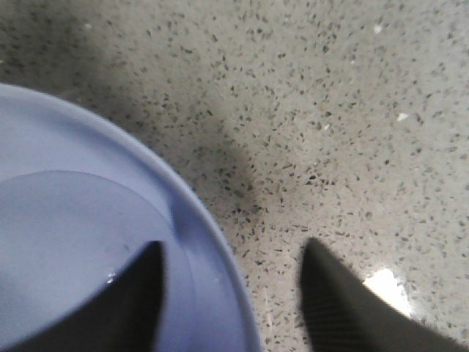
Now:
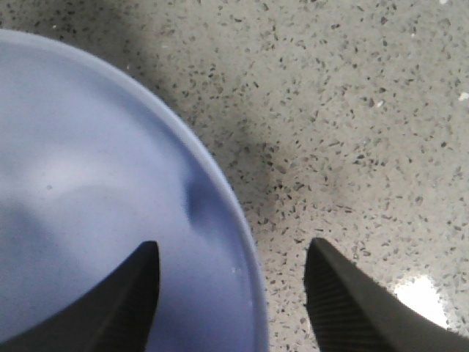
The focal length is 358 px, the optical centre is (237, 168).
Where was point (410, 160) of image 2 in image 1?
[358, 179]
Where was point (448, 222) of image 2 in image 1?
[396, 234]
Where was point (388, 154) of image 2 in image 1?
[337, 173]
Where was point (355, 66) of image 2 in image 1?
[301, 92]
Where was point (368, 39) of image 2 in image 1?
[313, 67]
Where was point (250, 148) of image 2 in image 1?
[207, 174]
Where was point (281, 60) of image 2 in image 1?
[232, 88]
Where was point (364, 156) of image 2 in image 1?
[315, 177]
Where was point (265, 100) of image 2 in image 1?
[219, 127]
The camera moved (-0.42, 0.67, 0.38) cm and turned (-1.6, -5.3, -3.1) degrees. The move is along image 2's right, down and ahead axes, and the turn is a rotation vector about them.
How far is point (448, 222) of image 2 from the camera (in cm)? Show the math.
Same point in image 1: (396, 234)
Lens distortion: small
With the camera's turn undone = (396, 234) rotated by (1.6, 5.3, 3.1) degrees = (433, 236)
Shift in x = 433 - 448 = -15 px
Pixels from centre = 433 - 237 = 196 px
Depth = (focal length × move right - pixels from centre × move ahead) / shift = (358 × (-0.42) - 196 × 0.38) / (-15) = (-150.36 - 74.48) / (-15) = -224.84 / (-15) = 15.0 cm
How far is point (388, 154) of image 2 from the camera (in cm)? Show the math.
Same point in image 1: (337, 173)
Lens distortion: small
With the camera's turn undone = (337, 173) rotated by (1.6, 5.3, 3.1) degrees = (374, 169)
Shift in y = 169 - 154 = 15 px
Pixels from centre = 169 - 168 = 1 px
Depth = (focal length × move down - pixels from centre × move ahead) / shift = (358 × 0.67 - 1 × 0.38) / 15 = (239.86 - 0.38) / 15 = 239.48 / 15 = 16.0 cm
